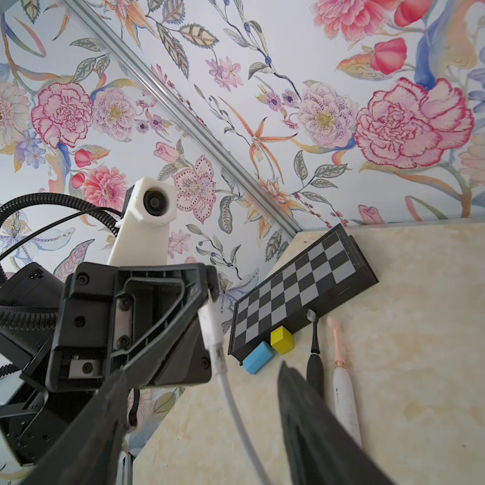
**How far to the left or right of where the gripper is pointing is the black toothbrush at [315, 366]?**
Probably 16.0cm right.

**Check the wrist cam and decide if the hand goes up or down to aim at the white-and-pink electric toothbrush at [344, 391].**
I'd say down.

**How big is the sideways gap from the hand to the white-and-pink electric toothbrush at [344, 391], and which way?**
That's 17.9cm right.

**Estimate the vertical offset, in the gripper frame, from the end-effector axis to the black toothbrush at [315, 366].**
Move 25.5cm down.

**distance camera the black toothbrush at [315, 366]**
The depth is 39.9cm.

